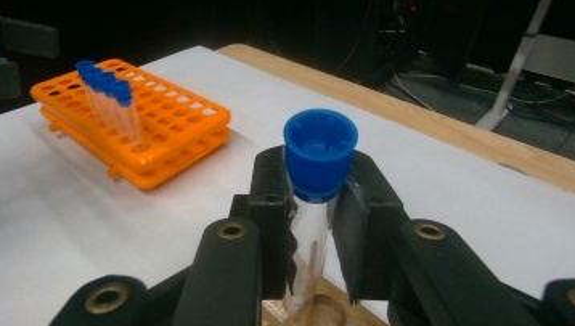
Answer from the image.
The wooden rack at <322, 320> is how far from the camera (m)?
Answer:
0.165
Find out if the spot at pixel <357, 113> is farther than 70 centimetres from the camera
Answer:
No.
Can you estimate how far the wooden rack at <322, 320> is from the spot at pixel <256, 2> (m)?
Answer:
1.678
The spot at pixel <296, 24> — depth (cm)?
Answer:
160.0
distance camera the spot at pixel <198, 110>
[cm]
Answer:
38.7
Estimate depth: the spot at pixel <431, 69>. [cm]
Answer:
204.9
